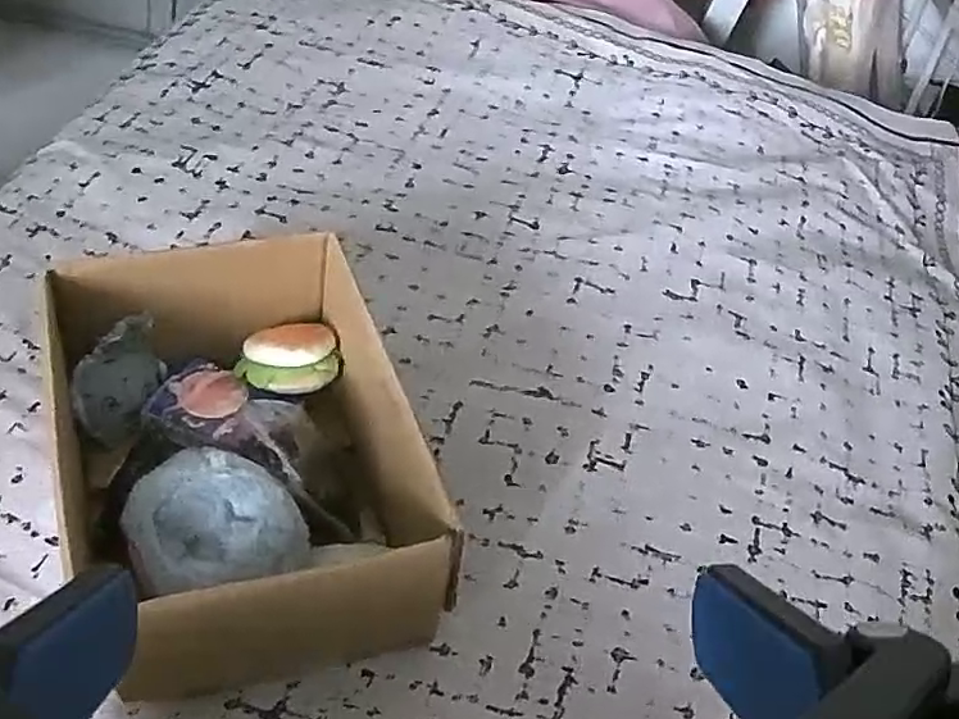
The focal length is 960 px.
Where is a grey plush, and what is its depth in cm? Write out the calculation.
Pixel: (117, 378)
Endpoints: (79, 360), (151, 396)
Apparent size = sqrt((151 - 79)**2 + (396 - 360)**2) = 80 px
Physical size ~ 4.2 cm
Distance = focal length * physical size / apparent size = 960 * 4.2 / 80 = 50.4 cm
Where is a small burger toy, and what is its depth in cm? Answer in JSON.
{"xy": [290, 354], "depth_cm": 48.2}
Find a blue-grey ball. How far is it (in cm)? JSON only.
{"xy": [209, 523], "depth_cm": 39.6}
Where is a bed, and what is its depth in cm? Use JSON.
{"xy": [622, 213], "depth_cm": 68.9}
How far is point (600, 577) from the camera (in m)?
0.47
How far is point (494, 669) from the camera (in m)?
0.43
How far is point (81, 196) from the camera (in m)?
0.62
